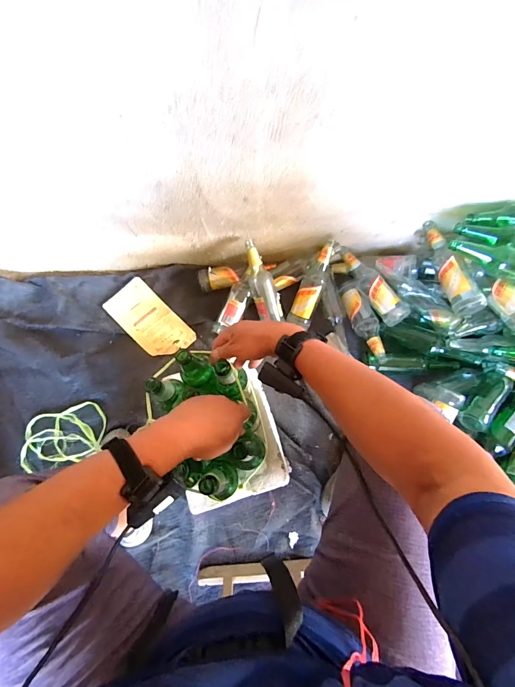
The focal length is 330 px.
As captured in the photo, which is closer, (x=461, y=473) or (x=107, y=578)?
(x=461, y=473)

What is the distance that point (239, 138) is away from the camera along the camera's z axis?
0.63m

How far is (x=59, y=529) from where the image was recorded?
310mm

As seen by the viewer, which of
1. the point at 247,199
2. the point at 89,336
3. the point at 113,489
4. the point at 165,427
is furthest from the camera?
the point at 89,336

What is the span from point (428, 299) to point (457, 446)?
698 millimetres

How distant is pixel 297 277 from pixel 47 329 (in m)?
0.74

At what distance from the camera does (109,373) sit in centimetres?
92.8

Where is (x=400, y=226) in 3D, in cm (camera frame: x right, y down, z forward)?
(38.9, -31.7, 90.7)

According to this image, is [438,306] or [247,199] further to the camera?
[438,306]

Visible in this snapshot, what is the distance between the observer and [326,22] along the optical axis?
461mm

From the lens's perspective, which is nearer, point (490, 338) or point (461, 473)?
point (461, 473)

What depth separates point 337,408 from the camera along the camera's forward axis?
39.0cm

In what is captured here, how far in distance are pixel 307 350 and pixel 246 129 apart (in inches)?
17.47

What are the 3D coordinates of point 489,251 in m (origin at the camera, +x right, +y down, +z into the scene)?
(0.521, -0.207, 0.752)

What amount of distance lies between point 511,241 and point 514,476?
54.0 cm

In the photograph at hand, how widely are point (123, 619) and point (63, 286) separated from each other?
35.15 inches

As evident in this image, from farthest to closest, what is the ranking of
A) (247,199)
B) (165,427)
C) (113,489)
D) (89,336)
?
(89,336) > (247,199) > (165,427) > (113,489)

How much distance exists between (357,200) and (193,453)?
28.19 inches

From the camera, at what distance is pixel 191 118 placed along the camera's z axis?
58.3 cm

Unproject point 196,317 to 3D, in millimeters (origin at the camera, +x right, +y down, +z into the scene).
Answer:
(-185, -80, 1018)

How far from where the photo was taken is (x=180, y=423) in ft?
1.24

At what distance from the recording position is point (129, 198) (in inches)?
29.65

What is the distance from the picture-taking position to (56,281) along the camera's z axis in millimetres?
1012
